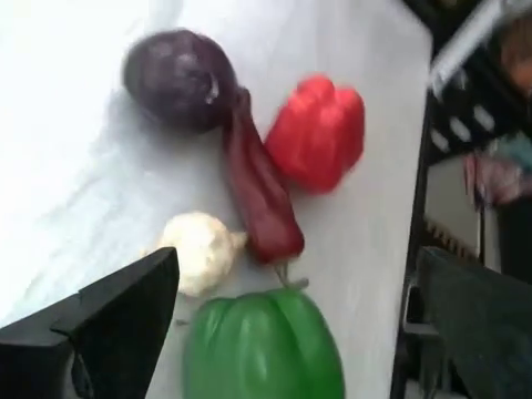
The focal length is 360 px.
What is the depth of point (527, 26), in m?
2.808
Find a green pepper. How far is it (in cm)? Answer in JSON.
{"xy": [262, 349], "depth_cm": 15.8}
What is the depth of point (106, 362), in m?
0.069
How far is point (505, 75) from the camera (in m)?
0.593
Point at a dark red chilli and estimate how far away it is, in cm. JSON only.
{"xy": [258, 188], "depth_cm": 22.8}
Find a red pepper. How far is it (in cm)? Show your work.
Position in the image: (317, 131)
Opposite edges: (286, 179), (352, 89)
Apparent size = √((352 - 286)² + (179 - 89)²) = 112 px
True size ≈ 7.3 cm
Depth = focal length × true size / apparent size = 360 × 7.3 / 112 = 23.5 cm
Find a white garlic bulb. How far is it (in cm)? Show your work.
Position in the image: (197, 248)
Opposite edges: (162, 235), (229, 272)
Apparent size = √((229 - 162)² + (272 - 235)²) = 77 px
True size ≈ 4.1 cm
Depth = focal length × true size / apparent size = 360 × 4.1 / 77 = 19.2 cm
